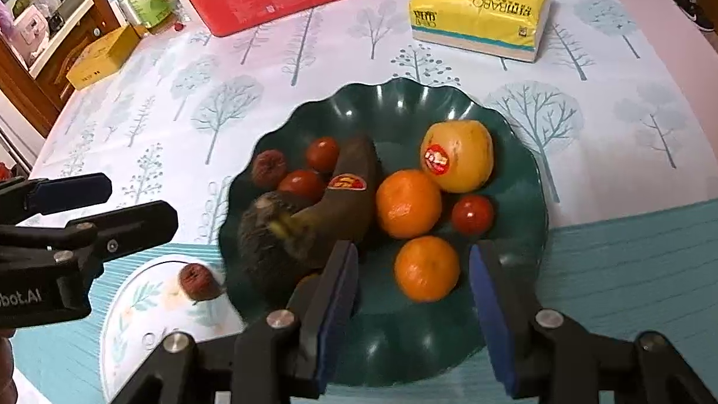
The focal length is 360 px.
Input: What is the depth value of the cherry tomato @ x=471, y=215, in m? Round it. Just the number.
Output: 0.23
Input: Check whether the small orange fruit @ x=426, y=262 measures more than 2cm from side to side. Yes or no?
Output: yes
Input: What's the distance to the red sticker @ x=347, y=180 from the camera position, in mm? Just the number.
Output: 224
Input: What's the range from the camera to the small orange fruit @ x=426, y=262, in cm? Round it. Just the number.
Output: 20
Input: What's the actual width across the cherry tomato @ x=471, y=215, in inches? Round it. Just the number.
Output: 1
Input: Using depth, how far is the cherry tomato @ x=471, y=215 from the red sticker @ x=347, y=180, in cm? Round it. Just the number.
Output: 8
